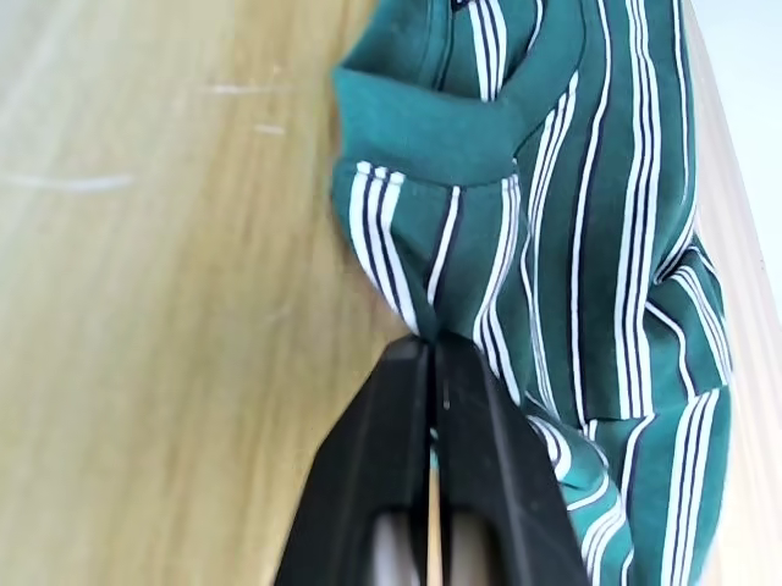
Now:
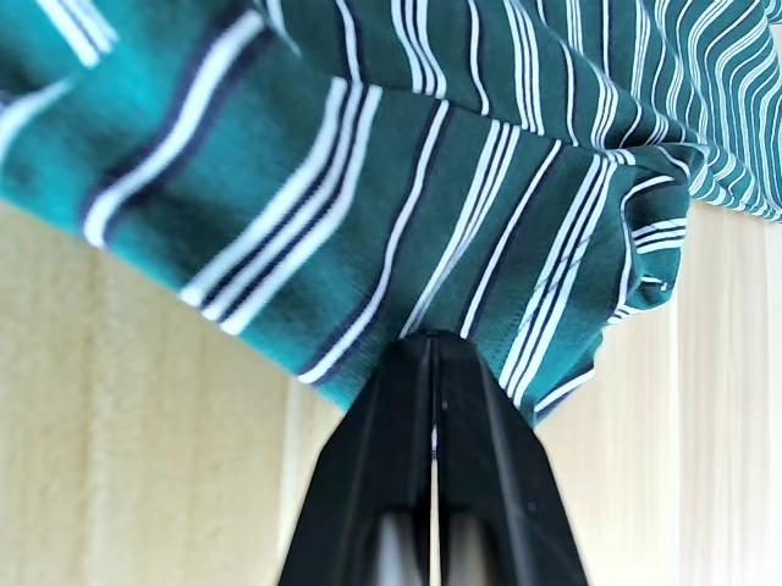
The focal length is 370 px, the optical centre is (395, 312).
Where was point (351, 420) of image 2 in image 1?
on the gripper
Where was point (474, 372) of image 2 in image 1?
on the gripper
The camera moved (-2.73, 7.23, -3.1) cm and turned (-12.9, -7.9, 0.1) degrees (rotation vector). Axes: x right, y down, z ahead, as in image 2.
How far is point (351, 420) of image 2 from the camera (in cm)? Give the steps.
Match in image 1: it moves with the camera, so can't triangulate
Depth by eye ~ 6.4 cm
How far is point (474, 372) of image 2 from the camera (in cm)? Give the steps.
Match in image 1: it moves with the camera, so can't triangulate
Depth by eye ~ 7.1 cm
